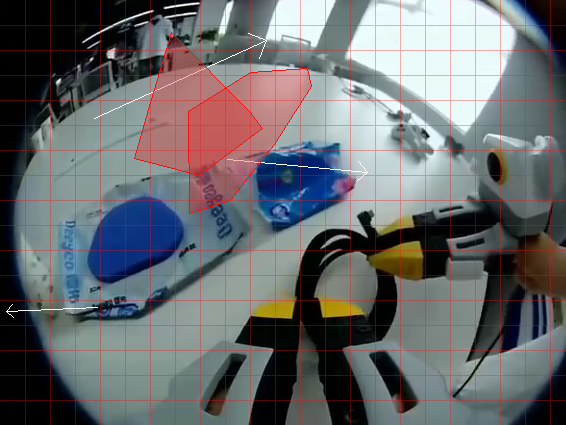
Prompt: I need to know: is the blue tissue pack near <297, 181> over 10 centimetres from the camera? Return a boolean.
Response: true

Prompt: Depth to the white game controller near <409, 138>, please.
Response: 43.5 centimetres

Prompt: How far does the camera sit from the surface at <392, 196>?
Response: 27.0 centimetres

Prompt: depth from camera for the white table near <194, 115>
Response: 26.2 centimetres

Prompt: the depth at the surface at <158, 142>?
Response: 20.2 centimetres

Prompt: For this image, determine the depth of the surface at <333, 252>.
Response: 17.4 centimetres

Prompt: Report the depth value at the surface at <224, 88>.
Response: 36.7 centimetres

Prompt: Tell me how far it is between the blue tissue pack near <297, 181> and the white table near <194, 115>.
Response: 24.7 centimetres

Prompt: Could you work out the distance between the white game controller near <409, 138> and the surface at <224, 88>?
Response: 51.9 centimetres

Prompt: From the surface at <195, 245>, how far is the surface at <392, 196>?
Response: 27.2 centimetres

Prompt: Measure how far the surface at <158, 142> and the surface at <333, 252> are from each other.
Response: 28.5 centimetres

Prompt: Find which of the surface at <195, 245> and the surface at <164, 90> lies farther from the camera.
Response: the surface at <164, 90>

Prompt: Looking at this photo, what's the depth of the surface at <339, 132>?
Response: 34.9 centimetres

